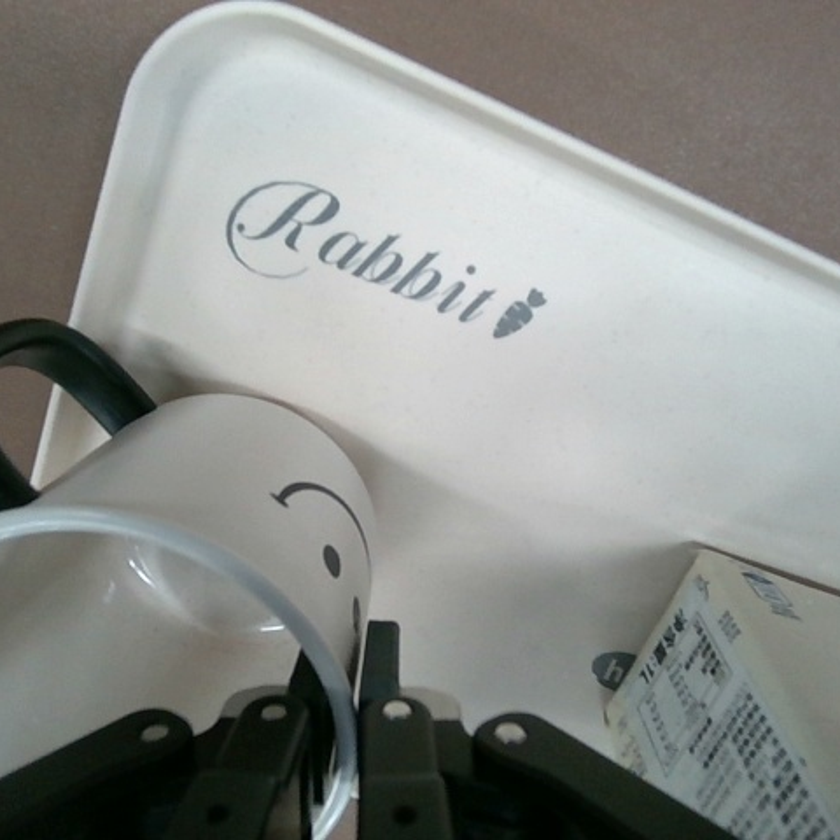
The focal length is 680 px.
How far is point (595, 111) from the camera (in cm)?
16.8
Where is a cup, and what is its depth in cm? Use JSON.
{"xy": [168, 578], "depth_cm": 21.3}
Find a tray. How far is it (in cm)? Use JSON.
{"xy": [576, 375], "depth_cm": 19.1}
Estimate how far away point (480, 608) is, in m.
0.22
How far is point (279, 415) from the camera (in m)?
0.19
